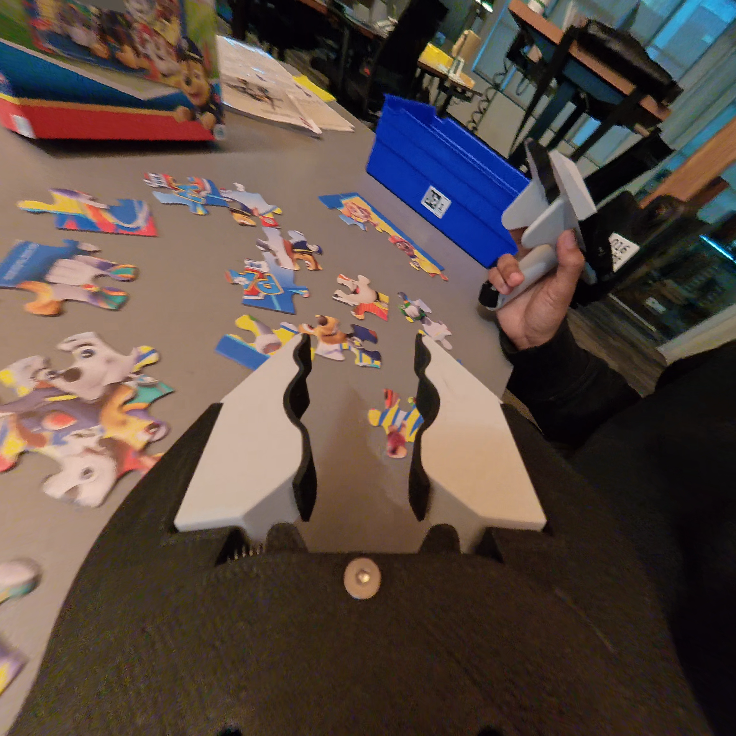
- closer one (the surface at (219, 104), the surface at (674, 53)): the surface at (219, 104)
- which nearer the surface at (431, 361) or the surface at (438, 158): the surface at (431, 361)
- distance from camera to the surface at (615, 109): 118.2 cm
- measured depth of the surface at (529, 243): 29.8 cm
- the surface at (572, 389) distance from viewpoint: 36.5 cm
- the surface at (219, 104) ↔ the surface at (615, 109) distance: 156.9 cm
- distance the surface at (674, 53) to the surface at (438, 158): 731.1 cm
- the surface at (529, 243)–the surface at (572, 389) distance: 18.1 cm
